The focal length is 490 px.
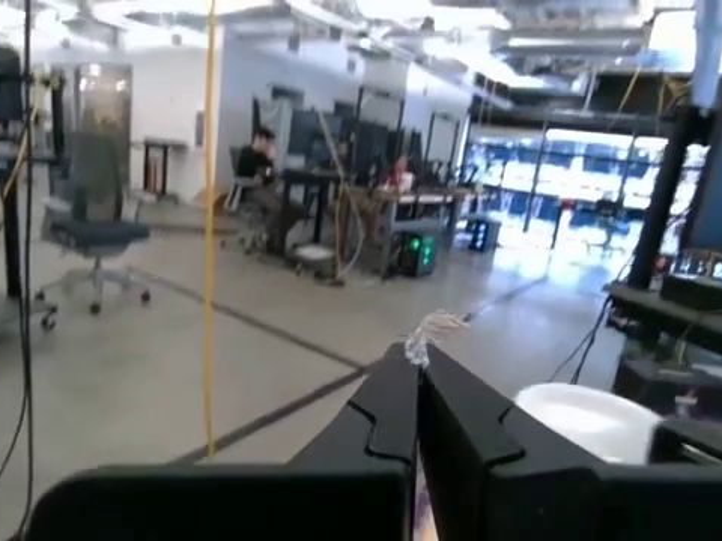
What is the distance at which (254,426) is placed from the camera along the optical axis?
2.065 m

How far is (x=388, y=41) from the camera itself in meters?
5.215

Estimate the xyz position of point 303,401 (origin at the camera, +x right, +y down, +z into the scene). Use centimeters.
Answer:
(-27.4, 62.3, 230.2)

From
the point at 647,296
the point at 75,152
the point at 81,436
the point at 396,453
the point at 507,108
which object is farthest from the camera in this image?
the point at 507,108

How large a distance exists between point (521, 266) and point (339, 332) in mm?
2948

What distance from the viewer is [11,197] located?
2402 millimetres

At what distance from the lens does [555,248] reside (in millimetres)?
5148

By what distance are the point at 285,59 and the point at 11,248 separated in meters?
3.724

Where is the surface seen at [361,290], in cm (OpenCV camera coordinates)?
(0.6, 17.2, 412.1)

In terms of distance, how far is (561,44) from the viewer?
16.017ft

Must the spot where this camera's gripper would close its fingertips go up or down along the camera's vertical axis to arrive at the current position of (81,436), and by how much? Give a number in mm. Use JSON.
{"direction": "down", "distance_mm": 609}

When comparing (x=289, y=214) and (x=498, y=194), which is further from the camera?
(x=498, y=194)

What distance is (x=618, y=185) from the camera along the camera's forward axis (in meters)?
4.893

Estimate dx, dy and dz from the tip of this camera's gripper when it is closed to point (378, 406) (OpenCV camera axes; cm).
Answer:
(-0.9, 0.1, -3.5)

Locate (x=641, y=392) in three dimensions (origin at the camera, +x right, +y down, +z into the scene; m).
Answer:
(1.477, 0.646, 2.524)

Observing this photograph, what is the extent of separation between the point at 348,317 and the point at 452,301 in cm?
112.8

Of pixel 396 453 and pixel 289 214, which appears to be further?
pixel 289 214

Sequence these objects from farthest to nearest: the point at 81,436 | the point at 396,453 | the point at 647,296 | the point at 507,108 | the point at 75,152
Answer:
the point at 507,108
the point at 75,152
the point at 81,436
the point at 647,296
the point at 396,453

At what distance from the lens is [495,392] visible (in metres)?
0.079

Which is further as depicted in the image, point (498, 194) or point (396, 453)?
point (498, 194)

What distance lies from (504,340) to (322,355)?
1.354 meters

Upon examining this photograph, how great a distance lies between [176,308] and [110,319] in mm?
414

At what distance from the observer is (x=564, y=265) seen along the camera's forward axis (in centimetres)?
514.0

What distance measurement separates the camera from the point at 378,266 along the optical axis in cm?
468.4

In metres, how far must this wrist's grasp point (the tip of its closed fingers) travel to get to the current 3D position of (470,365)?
2.953

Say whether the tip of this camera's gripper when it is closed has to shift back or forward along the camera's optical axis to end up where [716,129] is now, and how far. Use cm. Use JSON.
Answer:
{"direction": "forward", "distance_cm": 70.9}

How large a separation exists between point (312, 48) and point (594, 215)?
3.504 meters
